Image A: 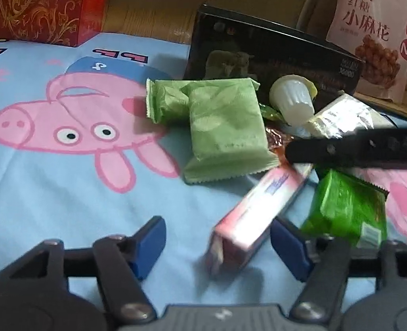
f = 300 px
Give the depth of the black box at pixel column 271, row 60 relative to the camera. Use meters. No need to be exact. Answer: 0.29 m.
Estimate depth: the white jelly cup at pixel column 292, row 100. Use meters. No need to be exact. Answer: 0.27 m.
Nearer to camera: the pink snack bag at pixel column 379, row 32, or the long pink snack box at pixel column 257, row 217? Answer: The long pink snack box.
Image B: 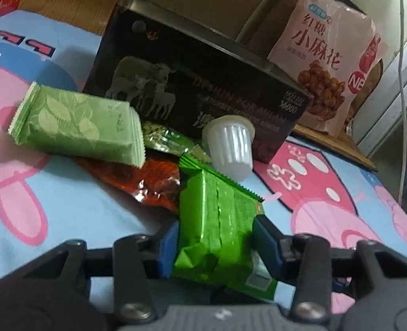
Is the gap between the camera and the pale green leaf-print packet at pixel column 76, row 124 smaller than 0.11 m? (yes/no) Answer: No.
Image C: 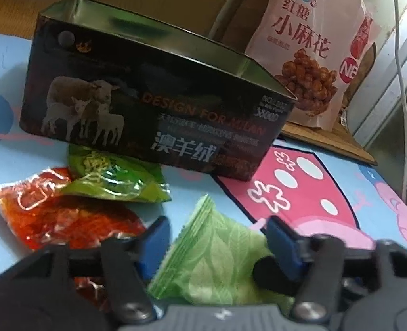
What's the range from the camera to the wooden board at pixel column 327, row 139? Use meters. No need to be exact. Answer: 0.44 m.
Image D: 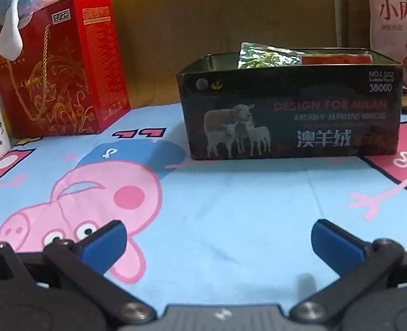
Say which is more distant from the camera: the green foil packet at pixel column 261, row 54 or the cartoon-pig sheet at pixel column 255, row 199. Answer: The green foil packet.
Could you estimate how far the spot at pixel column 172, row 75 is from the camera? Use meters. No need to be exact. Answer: 0.49 m.
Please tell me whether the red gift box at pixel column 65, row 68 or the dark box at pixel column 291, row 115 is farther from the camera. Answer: The red gift box.
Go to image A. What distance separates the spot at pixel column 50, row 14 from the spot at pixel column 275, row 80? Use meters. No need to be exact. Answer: 0.32 m.
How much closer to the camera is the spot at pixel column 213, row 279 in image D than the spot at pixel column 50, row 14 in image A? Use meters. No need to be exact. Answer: 0.17 m.
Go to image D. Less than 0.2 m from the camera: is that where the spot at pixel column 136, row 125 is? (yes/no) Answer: No.
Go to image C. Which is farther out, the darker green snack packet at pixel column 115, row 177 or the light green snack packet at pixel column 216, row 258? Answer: The darker green snack packet.
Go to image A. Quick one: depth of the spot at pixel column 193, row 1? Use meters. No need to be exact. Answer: 0.46 m.
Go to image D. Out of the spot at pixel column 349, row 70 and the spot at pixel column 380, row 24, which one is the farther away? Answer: The spot at pixel column 380, row 24.
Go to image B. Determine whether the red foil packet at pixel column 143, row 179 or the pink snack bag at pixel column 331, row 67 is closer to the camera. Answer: The red foil packet.
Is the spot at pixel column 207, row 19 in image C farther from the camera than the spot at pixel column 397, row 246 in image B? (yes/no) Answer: Yes.
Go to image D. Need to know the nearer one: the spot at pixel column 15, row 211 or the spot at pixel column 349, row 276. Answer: The spot at pixel column 349, row 276.
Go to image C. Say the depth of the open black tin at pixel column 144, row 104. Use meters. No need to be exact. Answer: 0.19 m.
